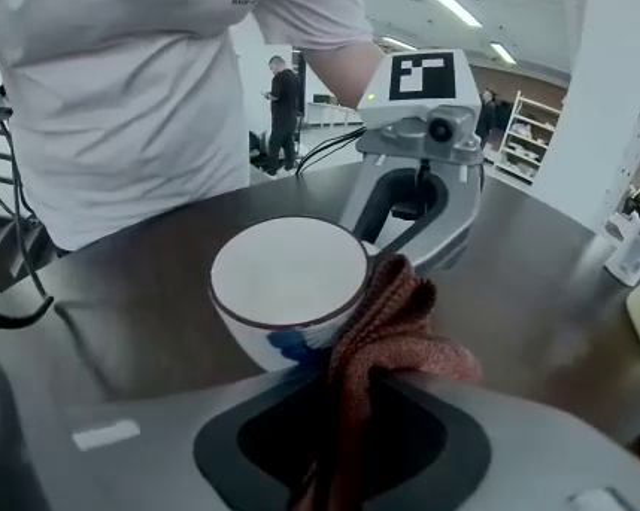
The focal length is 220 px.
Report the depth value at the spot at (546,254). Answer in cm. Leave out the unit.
24.5
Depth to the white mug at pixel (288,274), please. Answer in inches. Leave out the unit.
3.5
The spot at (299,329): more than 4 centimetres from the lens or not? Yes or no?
yes
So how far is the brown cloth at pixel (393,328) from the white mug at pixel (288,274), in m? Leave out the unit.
0.051
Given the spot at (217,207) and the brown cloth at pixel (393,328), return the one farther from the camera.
spot at (217,207)
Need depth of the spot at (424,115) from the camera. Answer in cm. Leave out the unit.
13.8
